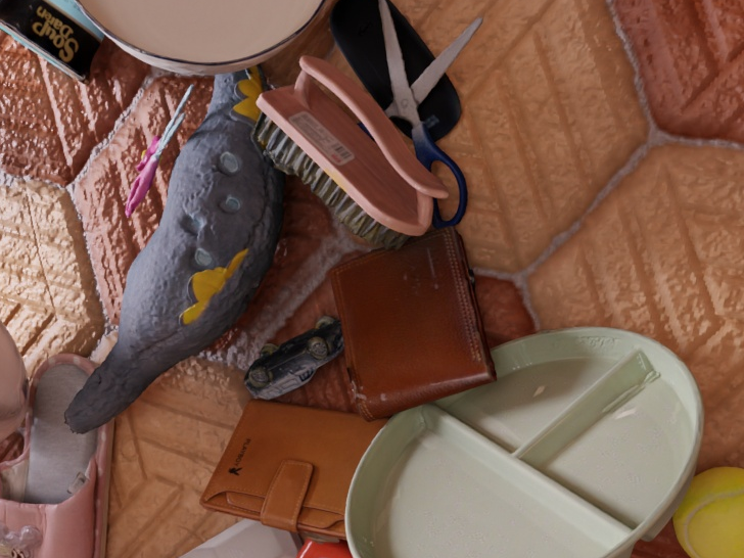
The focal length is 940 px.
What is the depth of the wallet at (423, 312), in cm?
66.2
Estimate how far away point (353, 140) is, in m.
0.620
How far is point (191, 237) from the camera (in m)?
0.671
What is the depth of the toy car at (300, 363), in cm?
71.1
